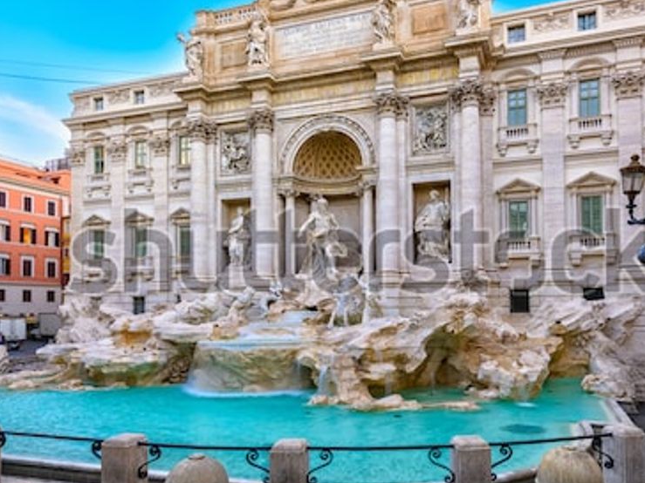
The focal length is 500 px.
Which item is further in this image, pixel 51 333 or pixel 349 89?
pixel 51 333

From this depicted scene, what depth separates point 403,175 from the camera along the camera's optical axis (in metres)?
21.1

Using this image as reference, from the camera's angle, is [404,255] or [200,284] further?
[200,284]

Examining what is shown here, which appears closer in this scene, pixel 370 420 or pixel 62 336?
pixel 370 420

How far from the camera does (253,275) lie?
22895 mm

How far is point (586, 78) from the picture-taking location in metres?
19.3

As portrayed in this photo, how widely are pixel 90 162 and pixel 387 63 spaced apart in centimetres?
1795

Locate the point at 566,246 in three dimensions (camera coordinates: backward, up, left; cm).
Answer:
(-1871, -19, -951)

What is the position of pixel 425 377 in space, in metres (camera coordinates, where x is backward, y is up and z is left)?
(-14.48, -4.04, -3.08)

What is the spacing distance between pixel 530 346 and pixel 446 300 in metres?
2.96

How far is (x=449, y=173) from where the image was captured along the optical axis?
20457 millimetres

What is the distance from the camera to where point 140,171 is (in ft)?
91.8

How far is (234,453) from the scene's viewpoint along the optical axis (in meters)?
8.14

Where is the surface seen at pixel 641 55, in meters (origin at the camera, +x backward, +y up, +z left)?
(-18.39, 7.06, -12.10)

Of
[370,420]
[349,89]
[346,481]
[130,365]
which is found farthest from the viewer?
[349,89]

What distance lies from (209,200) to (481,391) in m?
16.7

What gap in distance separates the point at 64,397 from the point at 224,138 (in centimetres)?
1466

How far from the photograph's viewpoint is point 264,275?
2244 cm

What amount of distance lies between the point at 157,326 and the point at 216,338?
241cm

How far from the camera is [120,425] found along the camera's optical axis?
10.5 metres

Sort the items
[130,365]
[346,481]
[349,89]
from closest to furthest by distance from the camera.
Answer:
[346,481] < [130,365] < [349,89]

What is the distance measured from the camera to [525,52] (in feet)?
65.9

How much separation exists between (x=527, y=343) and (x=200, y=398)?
9.81m
